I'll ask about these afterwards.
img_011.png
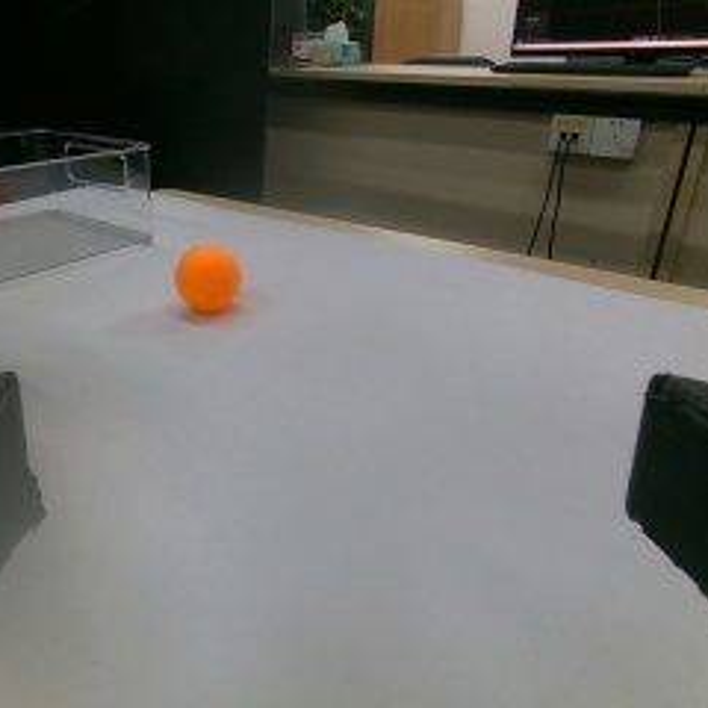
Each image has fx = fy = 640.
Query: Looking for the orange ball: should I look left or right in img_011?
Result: Left.
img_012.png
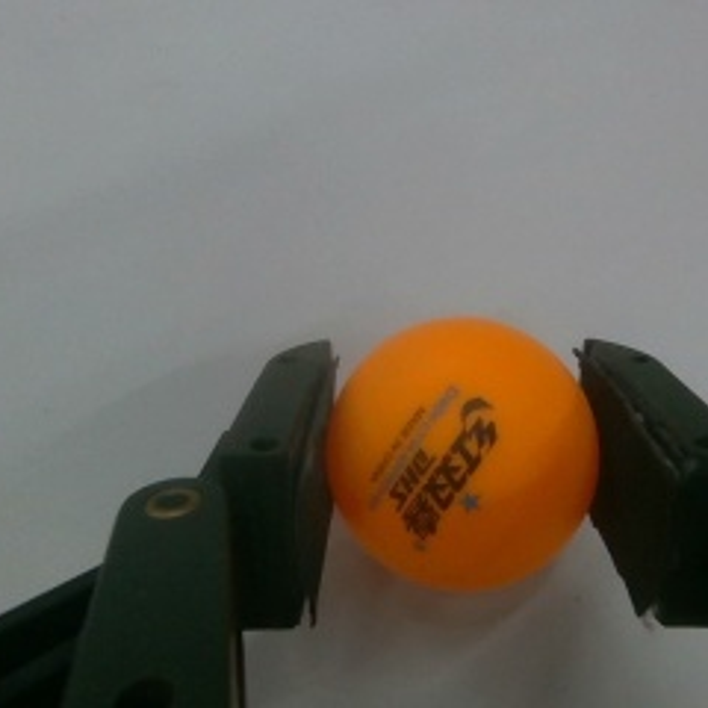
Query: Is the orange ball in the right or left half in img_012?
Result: Right.
